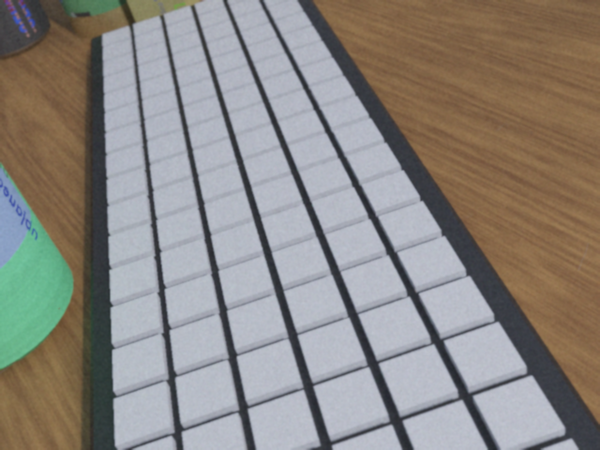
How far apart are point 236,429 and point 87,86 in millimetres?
272

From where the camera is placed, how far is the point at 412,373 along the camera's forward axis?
183mm

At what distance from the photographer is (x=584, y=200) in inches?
9.38

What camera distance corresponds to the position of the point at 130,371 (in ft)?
0.675

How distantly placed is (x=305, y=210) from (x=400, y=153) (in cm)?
4.6

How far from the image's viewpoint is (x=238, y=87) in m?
0.319

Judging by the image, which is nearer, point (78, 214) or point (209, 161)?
point (209, 161)

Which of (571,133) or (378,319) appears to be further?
(571,133)

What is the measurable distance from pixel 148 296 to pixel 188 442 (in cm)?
6.0

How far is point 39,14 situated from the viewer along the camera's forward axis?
45.2cm

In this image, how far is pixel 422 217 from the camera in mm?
226

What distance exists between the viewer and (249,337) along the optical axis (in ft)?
0.672

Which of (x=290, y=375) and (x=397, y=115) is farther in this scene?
(x=397, y=115)

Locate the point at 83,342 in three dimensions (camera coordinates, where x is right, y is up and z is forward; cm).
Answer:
(-7.7, -4.2, 24.3)

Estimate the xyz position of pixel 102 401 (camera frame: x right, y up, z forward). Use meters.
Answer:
(-0.059, -0.053, 0.204)

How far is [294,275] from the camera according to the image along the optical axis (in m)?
0.220

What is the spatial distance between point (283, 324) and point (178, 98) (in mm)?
163
